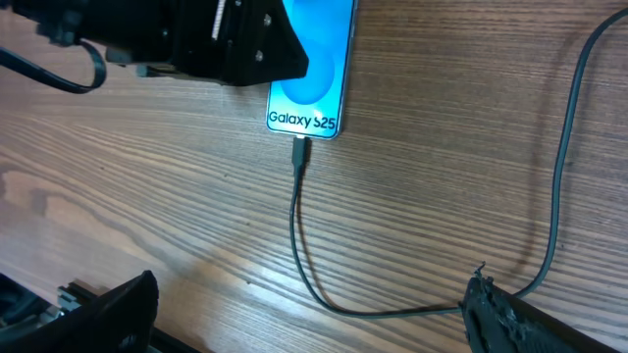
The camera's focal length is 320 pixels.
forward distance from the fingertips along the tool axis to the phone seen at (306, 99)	7.6 in
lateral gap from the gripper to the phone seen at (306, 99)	left by 0.2 in
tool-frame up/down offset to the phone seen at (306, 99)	up by 0.8 in
